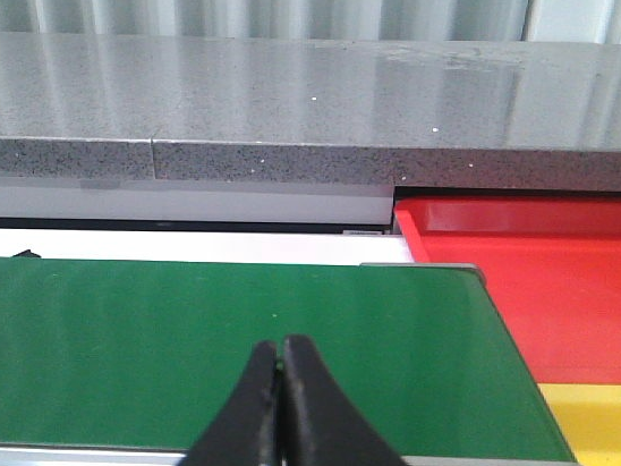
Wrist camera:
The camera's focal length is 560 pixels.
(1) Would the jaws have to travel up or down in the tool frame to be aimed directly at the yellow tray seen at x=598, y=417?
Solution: Down.
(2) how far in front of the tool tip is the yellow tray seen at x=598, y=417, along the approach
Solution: ~15.9 centimeters.
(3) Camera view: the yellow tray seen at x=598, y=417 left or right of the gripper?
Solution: Right.
